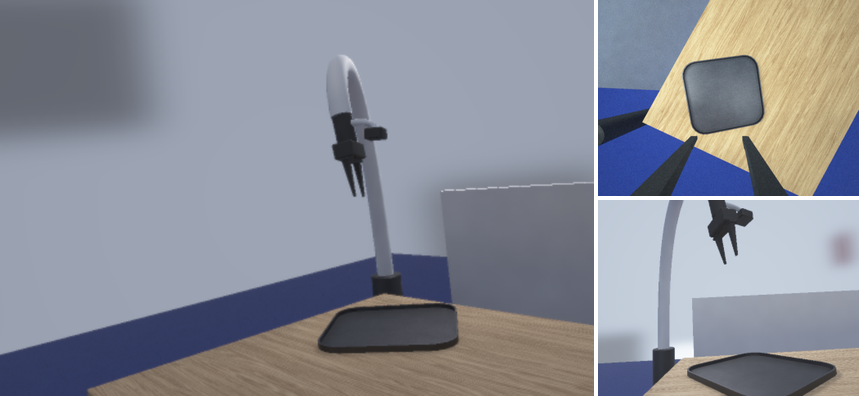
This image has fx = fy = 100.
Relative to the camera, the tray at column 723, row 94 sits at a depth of 15.7 inches.
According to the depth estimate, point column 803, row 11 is 16.5 inches from the camera.
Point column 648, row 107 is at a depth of 47.6 inches.
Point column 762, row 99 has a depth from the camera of 16.0 inches.
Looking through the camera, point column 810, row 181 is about 18.1 inches away.
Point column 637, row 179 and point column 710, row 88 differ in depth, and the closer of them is point column 710, row 88.
